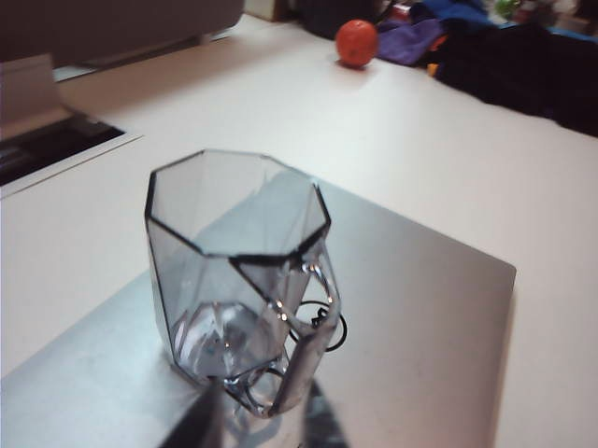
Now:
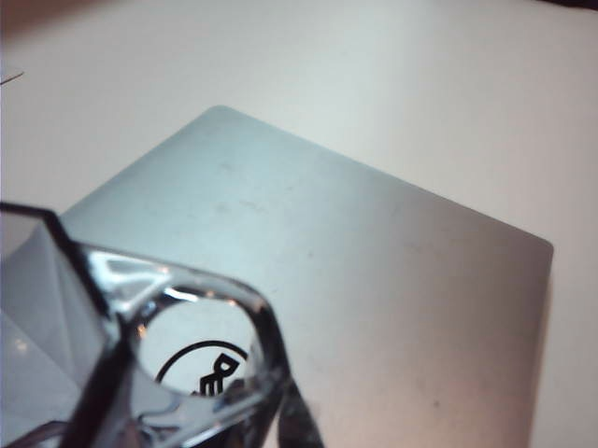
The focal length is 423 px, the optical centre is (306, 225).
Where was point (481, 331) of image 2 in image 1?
[469, 309]
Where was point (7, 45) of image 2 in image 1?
[126, 114]
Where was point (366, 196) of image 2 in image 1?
[392, 229]
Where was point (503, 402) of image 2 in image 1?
[483, 345]
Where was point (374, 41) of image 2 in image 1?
[384, 131]
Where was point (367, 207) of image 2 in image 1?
[393, 236]
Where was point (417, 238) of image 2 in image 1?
[426, 256]
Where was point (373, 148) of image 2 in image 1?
[390, 203]
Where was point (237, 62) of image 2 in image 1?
[290, 139]
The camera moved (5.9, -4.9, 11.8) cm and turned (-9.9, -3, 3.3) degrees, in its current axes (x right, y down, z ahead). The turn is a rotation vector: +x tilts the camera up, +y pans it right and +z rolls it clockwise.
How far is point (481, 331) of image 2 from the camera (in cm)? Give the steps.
Match in image 1: (469, 309)
Lens distortion: small
With the camera's turn undone = (469, 309) rotated by (9.9, 3, -3.3) degrees = (494, 226)
Parallax in y = 226 − 331 = -105 px
Pixels from centre = 226 − 225 = 1 px
Depth = (focal length × move down − pixels from centre × move ahead) / parallax = (423 × (-4.9) − 1 × 11.8) / (-105) = (-2072.7 − 11.8) / (-105) = -2084.5 / (-105) = 19.9 cm
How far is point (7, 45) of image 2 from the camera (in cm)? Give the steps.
Match in image 1: (126, 114)
Lens distortion: small
With the camera's turn undone = (126, 114) rotated by (9.9, 3, -3.3) degrees = (133, 45)
Parallax in x = 133 − 7 = 126 px
Pixels from centre = 133 − 306 = -173 px
Depth = (focal length × move right − pixels from centre × move ahead) / parallax = (423 × 5.9 − (-173) × 11.8) / 126 = (2495.7 − (-2041.4)) / 126 = 4537.1 / 126 = 36.0 cm
